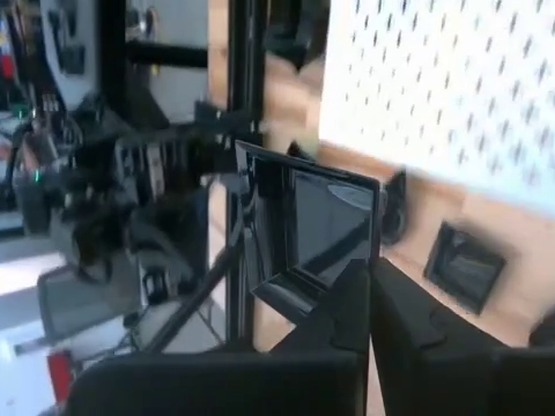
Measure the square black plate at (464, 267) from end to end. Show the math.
Real size ≈ 5.8 cm
Edges: (431, 253), (492, 284)
Size in the image = √((492 − 431)² + (284 − 253)²) = 68 px
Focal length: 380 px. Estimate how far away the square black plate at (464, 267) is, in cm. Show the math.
Depth = focal length × real size ÷ size in the image = 380 × 5.8 ÷ 68 = 32.4 cm
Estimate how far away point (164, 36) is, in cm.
298.5
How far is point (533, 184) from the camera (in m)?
0.150
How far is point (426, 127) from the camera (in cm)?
18.3
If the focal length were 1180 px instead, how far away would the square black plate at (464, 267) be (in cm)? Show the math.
Depth = focal length × real size ÷ size in the image = 1180 × 5.8 ÷ 68 = 100.6 cm
